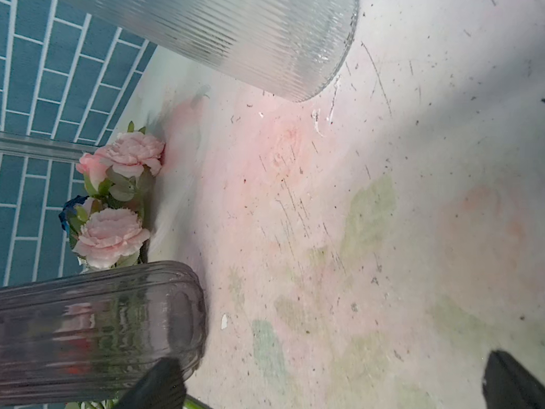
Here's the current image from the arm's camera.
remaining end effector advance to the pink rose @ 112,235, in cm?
26.4 cm along the approach axis.
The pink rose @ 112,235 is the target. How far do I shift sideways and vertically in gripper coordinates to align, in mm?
Shift 245 mm left and 160 mm down.
